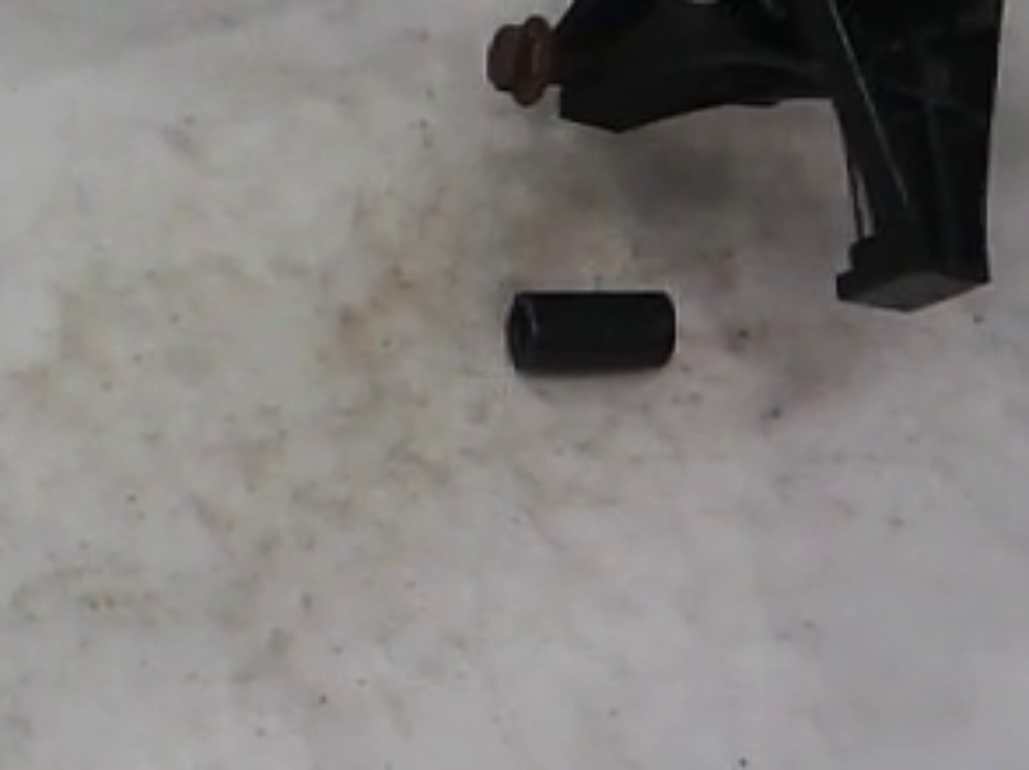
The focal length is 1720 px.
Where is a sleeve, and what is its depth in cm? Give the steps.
Location: (586, 330)
Edge pixels: (505, 334), (673, 334)
Size in pixels = 673 − 505 = 168 px
Real size ≈ 3.7 cm
Distance = focal length × real size / size in pixels = 1720 × 3.7 / 168 = 37.9 cm
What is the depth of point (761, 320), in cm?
40.6
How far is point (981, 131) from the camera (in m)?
0.326
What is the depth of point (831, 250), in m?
0.422
